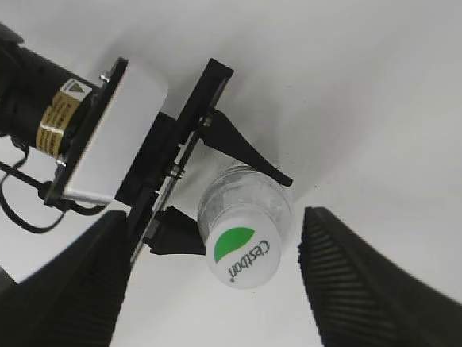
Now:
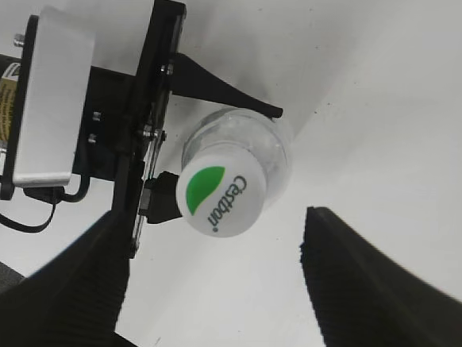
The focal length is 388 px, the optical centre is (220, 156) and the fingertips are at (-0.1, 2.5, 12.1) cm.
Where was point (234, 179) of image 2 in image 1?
[259, 242]
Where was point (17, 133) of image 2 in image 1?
[79, 154]
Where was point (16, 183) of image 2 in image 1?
[65, 194]
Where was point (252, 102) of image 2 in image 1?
[269, 169]
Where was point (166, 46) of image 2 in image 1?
[207, 100]
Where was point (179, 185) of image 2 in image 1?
[211, 236]
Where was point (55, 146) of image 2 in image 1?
[108, 171]
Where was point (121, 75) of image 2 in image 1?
[164, 116]
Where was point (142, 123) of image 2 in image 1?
[171, 162]
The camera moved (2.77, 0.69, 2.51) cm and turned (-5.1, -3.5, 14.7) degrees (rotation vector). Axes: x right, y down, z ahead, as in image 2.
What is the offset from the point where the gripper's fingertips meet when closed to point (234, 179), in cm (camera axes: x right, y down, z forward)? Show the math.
In image 1: (259, 242)
Lens distortion: small
With the camera's turn undone = (259, 242) rotated by (5.1, 3.5, -14.7) degrees = (298, 192)
Shift in x = 298 - 234 = 64 px
Pixels from centre = 298 - 220 = 78 px
Depth = (focal length * move right - pixels from centre * move ahead) / shift = (388 * 2.77 - 78 * 2.51) / 64 = (1074.76 - 195.78) / 64 = 878.98 / 64 = 13.7 cm
Right of the camera = (x - centre x) * depth / focal length = (234 - 220) * 13.7 / 388 = 0.5 cm
Down from the camera = (y - centre y) * depth / focal length = (179 - 156) * 13.7 / 388 = 0.8 cm
From the fingertips = (right, down, depth) - fingertips = (0.5, 0.8, 13.7) - (-0.1, 2.5, 12.1) = (0.6, -1.7, 1.6) cm
Between the fingers? no
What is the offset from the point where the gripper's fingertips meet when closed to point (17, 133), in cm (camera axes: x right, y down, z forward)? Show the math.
In image 1: (79, 154)
Lens distortion: small
With the camera's turn undone = (79, 154) rotated by (5.1, 3.5, -14.7) degrees = (105, 152)
Shift in x = 105 - 17 = 88 px
Pixels from centre = 105 - 220 = -115 px
Depth = (focal length * move right - pixels from centre * move ahead) / shift = (388 * 2.77 - (-115) * 2.51) / 88 = (1074.76 - (-288.65)) / 88 = 1363.41 / 88 = 15.5 cm
Right of the camera = (x - centre x) * depth / focal length = (17 - 220) * 15.5 / 388 = -8.1 cm
Down from the camera = (y - centre y) * depth / focal length = (133 - 156) * 15.5 / 388 = -0.9 cm
From the fingertips = (right, down, depth) - fingertips = (-8.1, -0.9, 15.5) - (-0.1, 2.5, 12.1) = (-8.0, -3.4, 3.4) cm
Between the fingers? no
